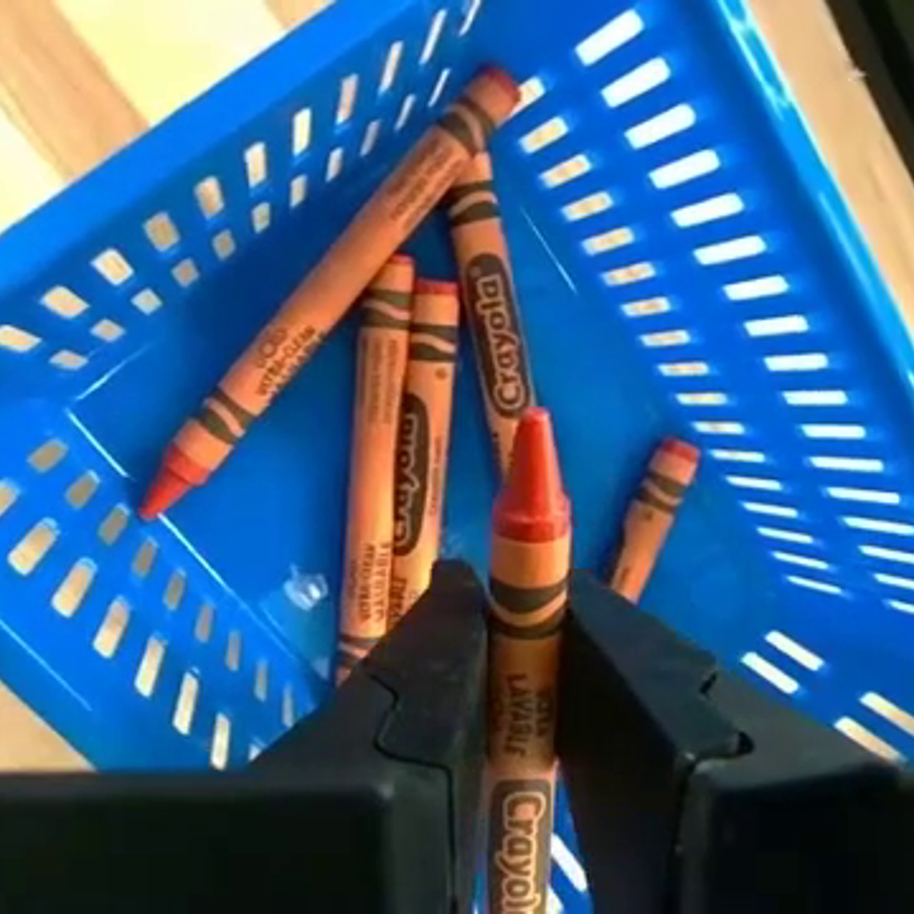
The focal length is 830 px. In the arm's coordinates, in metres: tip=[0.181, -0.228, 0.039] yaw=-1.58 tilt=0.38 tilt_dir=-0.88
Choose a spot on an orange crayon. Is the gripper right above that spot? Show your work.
Orange crayon: at (531, 544)
Where the gripper would land: (441, 531)
Error right in the picture ≈ -0.008 m, after correcting for the viewing angle (in raw pixels, the point is right of the landing spot)
Error up in the picture ≈ 0.012 m
Picture right, in the arm's axes = (cos(yaw), sin(yaw)) = (cos(-1.58), sin(-1.58)) = (-0.009, -1.000)
Picture up, in the arm's axes = (-sin(yaw), cos(yaw)) = (1.000, -0.009)
Move = error right * picture right + error up * picture up = -0.008 * (-0.009, -1.000) + 0.012 * (1.000, -0.009) = (0.012, 0.008) m
Target = tip + move = (0.181, -0.228) + (0.012, 0.008) = (0.193, -0.220) m
Length of the move = sqrt(0.012^2 + 0.008^2) = 0.014 m
Lined up (within 0.02 m)? 0.014 < 0.02, so yes
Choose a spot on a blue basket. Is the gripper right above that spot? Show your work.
Blue basket: at (813, 382)
Where the gripper would land: (441, 531)
Error right in the picture ≈ 0.052 m
Error up in the picture ≈ 0.027 m
Picture right, in the arm's axes = (cos(yaw), sin(yaw)) = (cos(-1.58), sin(-1.58)) = (-0.009, -1.000)
Picture up, in the arm's axes = (-sin(yaw), cos(yaw)) = (1.000, -0.009)
Move = error right * picture right + error up * picture up = 0.052 * (-0.009, -1.000) + 0.027 * (1.000, -0.009) = (0.027, -0.052) m
Target = tip + move = (0.181, -0.228) + (0.027, -0.052) = (0.208, -0.280) m
Length of the move = sqrt(0.027^2 + (-0.052)^2) = 0.059 m
Lined up (within 0.02 m)? 0.059 >= 0.02, so no
